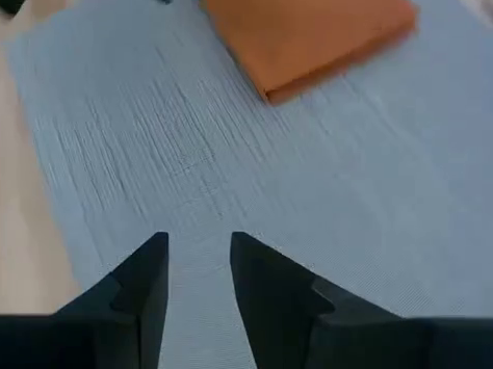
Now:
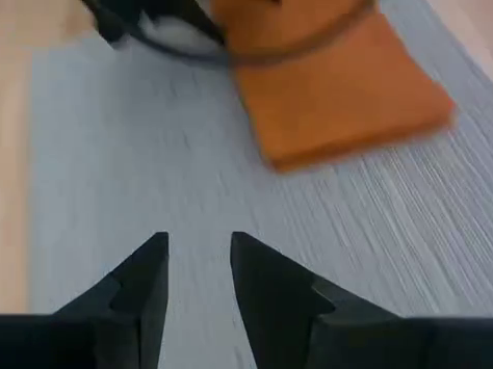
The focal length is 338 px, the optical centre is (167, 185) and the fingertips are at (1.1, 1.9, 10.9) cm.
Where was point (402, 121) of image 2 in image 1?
[373, 34]
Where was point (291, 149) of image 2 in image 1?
[280, 80]
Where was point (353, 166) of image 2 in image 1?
[338, 87]
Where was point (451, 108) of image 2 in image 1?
[416, 14]
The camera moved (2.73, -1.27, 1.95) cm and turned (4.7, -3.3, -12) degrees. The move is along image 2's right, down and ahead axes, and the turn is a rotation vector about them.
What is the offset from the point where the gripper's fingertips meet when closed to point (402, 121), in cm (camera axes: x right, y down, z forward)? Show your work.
Match in image 1: (373, 34)
Lens distortion: small, but the shift is too small to rely on once the turn is undone
Depth ≈ 21.9 cm
Right of the camera ≈ 15.5 cm
Down from the camera ≈ -4.2 cm
From the fingertips = (right, down, depth) - fingertips = (15.5, -4.2, 21.9) - (1.1, 1.9, 10.9) = (14.4, -6.1, 11.0) cm
Between the fingers? no
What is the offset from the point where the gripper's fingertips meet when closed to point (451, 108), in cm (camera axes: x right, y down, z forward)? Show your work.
Match in image 1: (416, 14)
Lens distortion: small
Corrected for the turn = (416, 14) rotated by (-4.7, 3.3, 12) degrees = (467, 98)
Shift in x = 467 - 451 = 16 px
Pixels from centre = 467 - 167 = 300 px
Depth = (focal length × move right - pixels from centre × move ahead) / shift = (338 × 2.73 - 300 × 1.95) / 16 = (922.74 - 585) / 16 = 337.74 / 16 = 21.1 cm
Right of the camera ≈ 18.0 cm
Down from the camera ≈ -4.9 cm
From the fingertips = (right, down, depth) - fingertips = (18.0, -4.9, 21.1) - (1.1, 1.9, 10.9) = (16.9, -6.8, 10.2) cm
Between the fingers? no
